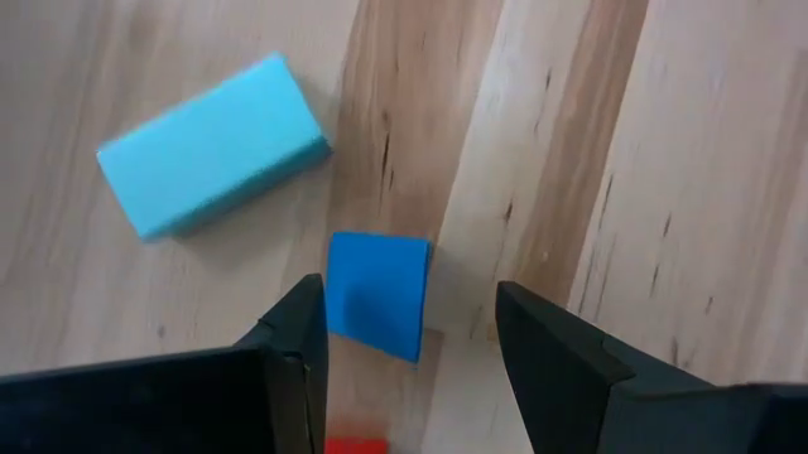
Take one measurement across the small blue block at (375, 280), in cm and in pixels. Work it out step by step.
Actual size ≈ 2.9 cm
Edge pixels: (370, 344), (380, 236)
Size in pixels = √((380 - 370)² + (344 - 236)²) = 108 px
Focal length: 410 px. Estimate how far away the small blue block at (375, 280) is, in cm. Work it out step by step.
Distance = focal length × actual size / size in pixels = 410 × 2.9 / 108 = 11.0 cm
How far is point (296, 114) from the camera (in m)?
0.116
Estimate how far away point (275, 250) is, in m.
0.131
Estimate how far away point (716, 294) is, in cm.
12.7
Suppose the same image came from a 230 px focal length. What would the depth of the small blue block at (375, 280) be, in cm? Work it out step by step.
Distance = focal length × actual size / size in pixels = 230 × 2.9 / 108 = 6.2 cm
